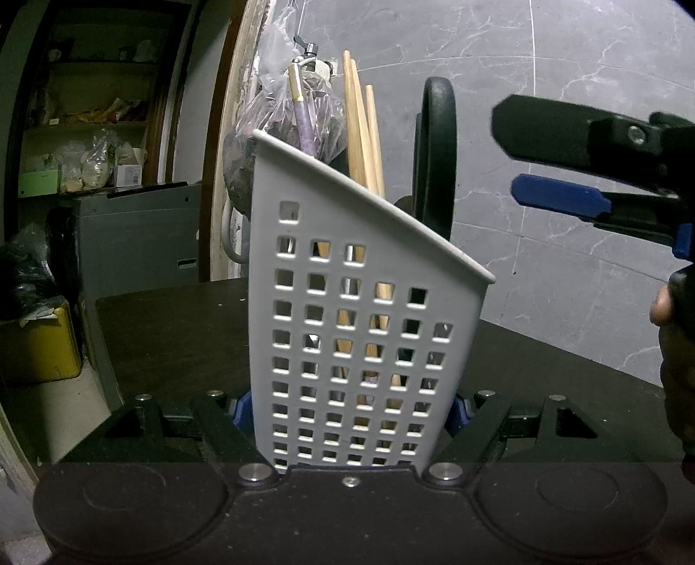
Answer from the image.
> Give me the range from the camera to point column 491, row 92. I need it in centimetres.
40.6cm
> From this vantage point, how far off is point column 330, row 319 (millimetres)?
96mm
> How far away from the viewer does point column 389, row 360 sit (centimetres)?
10.0cm
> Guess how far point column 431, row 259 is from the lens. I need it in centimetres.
8.7cm
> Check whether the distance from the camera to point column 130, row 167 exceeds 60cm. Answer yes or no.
Yes
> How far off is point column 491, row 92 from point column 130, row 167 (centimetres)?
176.3cm
